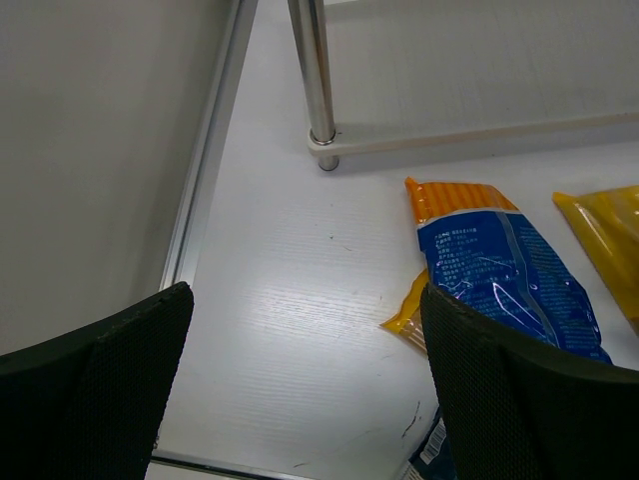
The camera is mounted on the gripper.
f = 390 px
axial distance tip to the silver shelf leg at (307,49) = 22 centimetres
